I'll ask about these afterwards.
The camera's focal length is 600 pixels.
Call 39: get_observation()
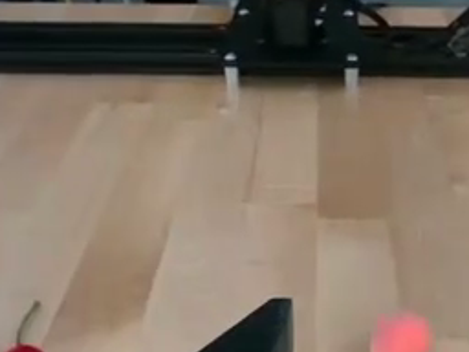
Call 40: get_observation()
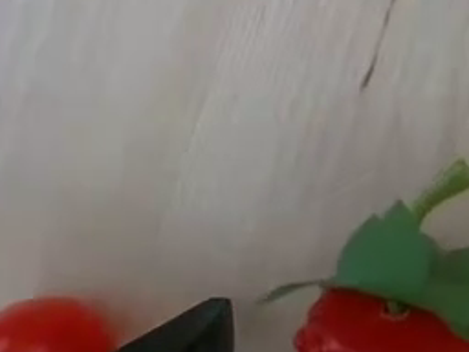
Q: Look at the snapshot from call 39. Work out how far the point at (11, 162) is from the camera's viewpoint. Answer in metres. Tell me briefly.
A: 0.464m, roughly.
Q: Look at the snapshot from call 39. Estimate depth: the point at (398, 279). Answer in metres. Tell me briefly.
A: Looks like 0.333m.
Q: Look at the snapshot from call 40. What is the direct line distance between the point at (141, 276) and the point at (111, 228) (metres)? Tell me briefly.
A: About 0.010m apart.
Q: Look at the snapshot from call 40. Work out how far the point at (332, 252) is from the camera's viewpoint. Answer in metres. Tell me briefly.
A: Approximately 0.104m.
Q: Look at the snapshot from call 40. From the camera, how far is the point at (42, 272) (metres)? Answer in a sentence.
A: Its depth is about 0.115m.
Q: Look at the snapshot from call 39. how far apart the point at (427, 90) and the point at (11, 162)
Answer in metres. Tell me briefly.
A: Just about 0.341m.
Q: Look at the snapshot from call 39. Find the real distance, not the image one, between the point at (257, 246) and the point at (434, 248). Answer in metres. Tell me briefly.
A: Just about 0.110m.
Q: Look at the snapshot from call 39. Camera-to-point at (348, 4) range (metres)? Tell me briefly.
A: 0.584m or so.
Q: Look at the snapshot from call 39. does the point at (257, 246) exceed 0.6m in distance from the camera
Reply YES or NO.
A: NO
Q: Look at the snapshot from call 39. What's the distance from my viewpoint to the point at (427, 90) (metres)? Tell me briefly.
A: 0.515m or so.
